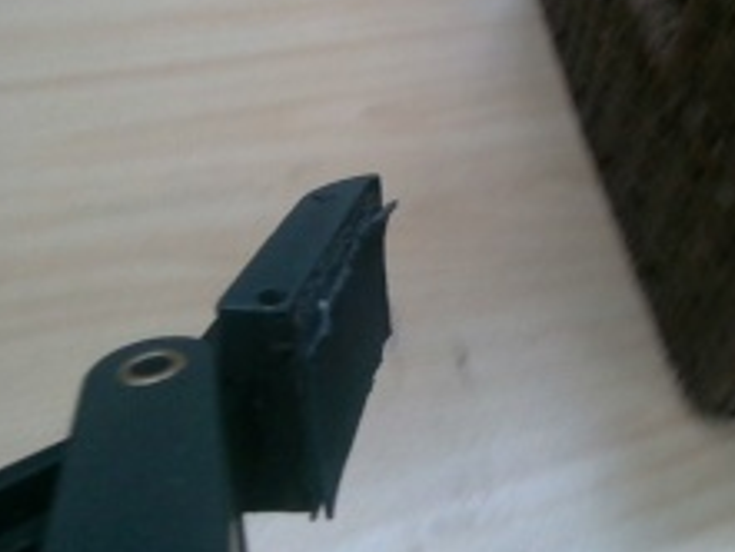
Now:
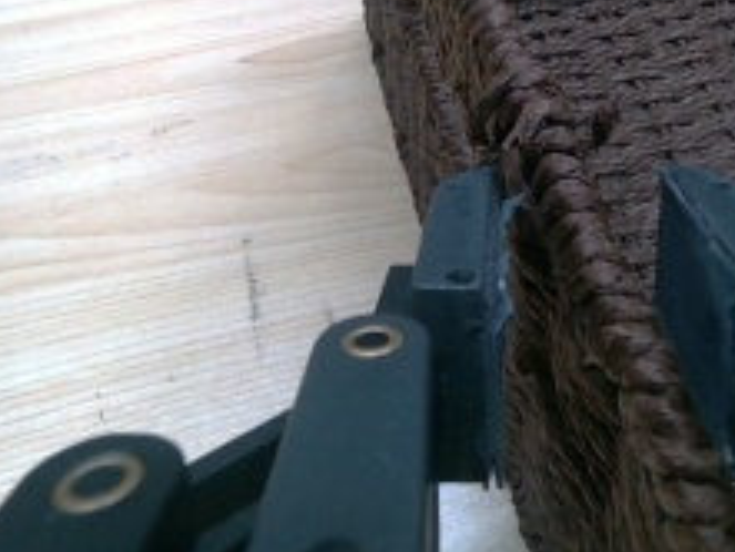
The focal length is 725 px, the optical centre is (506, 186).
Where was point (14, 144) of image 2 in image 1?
[169, 176]
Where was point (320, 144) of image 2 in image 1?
[437, 193]
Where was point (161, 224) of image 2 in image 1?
hidden
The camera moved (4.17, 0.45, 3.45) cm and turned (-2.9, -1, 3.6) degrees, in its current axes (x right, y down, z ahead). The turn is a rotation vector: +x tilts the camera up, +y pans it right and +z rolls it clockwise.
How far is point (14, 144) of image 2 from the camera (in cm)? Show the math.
Same point in image 1: (169, 176)
Lens distortion: small
With the camera's turn undone = (169, 176) rotated by (2.9, 1, -3.6) degrees = (183, 160)
Shift in x = 183 - 14 = 169 px
Pixels from centre = 183 - 506 = -323 px
Depth = (focal length * move right - pixels from centre * move ahead) / shift = (725 * 4.17 - (-323) * 3.45) / 169 = (3023.25 - (-1114.35)) / 169 = 4137.6 / 169 = 24.5 cm
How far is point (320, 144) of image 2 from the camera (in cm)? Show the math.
Same point in image 1: (437, 193)
Lens distortion: small
With the camera's turn undone = (437, 193) rotated by (2.9, 1, -3.6) degrees = (449, 160)
Shift in x = 449 - 320 = 129 px
Pixels from centre = 449 - 506 = -57 px
Depth = (focal length * move right - pixels from centre * move ahead) / shift = (725 * 4.17 - (-57) * 3.45) / 129 = (3023.25 - (-196.65)) / 129 = 3219.9 / 129 = 25.0 cm
